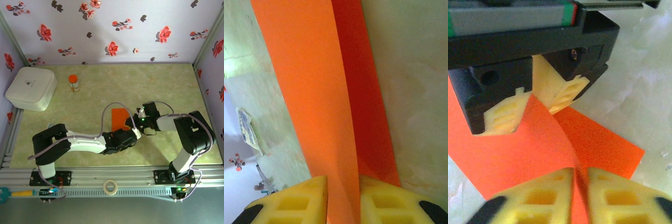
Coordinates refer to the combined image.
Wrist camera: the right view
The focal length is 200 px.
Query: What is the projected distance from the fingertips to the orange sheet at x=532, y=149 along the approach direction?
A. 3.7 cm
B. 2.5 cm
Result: A.
